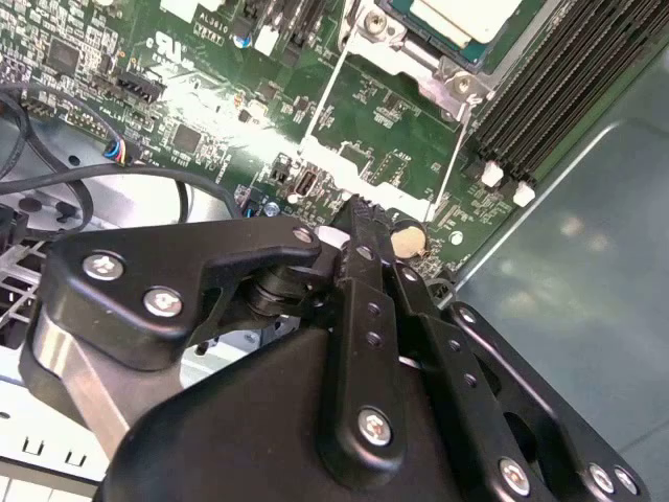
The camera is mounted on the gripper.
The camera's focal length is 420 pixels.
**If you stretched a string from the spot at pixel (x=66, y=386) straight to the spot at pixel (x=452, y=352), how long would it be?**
74 mm

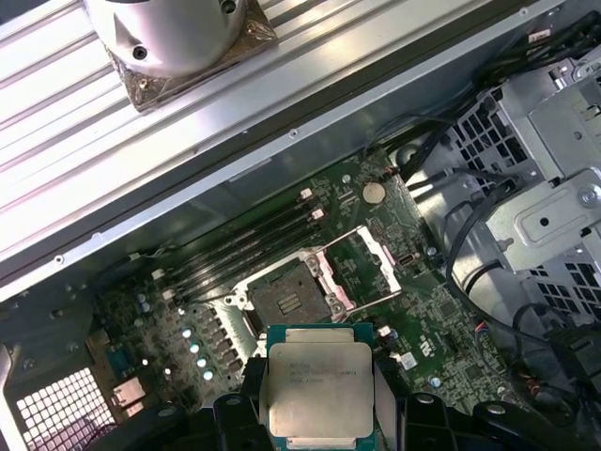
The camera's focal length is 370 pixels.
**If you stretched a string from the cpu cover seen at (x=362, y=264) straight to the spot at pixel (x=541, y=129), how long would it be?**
170 mm

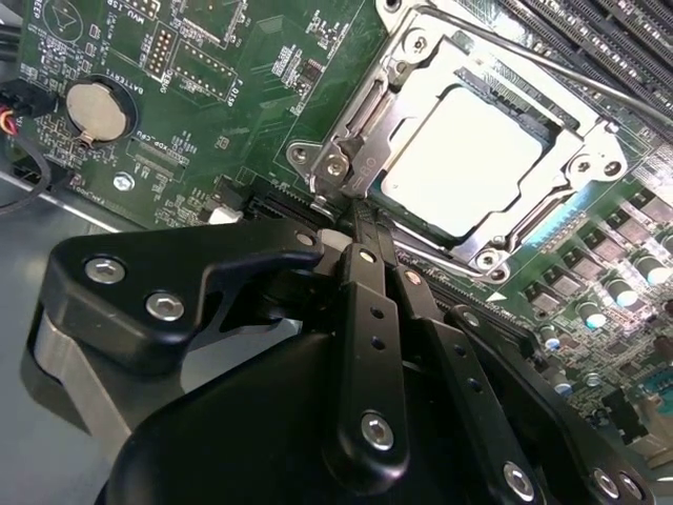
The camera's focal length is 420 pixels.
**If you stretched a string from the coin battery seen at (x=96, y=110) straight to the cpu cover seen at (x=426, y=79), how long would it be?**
109 mm

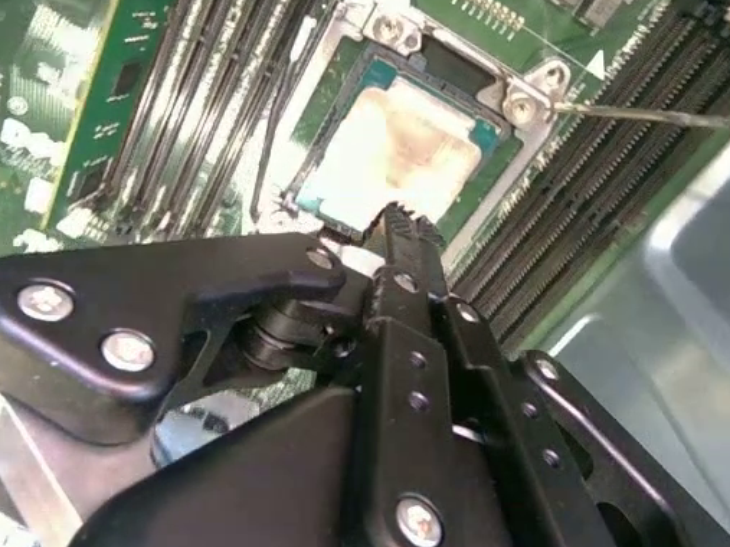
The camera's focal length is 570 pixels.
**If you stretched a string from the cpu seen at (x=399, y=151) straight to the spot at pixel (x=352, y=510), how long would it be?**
129 mm

